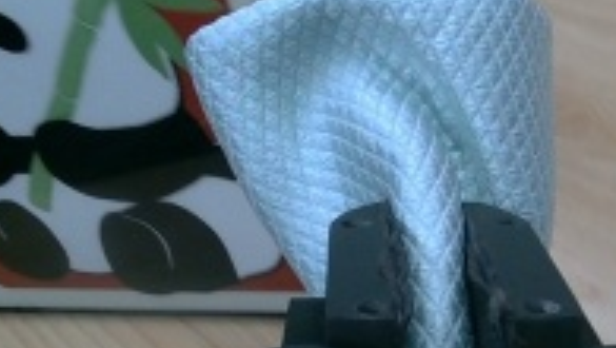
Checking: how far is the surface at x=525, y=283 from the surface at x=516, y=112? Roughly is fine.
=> I get 4 cm.
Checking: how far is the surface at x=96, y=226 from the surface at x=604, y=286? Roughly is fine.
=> I get 18 cm.
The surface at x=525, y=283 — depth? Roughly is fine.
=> The camera is 8 cm from the surface at x=525, y=283.
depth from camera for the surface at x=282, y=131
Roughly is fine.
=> Somewhere near 12 cm.
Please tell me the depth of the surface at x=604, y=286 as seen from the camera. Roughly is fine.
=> Roughly 22 cm from the viewpoint.
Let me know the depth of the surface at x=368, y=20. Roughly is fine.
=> I'd estimate 11 cm.
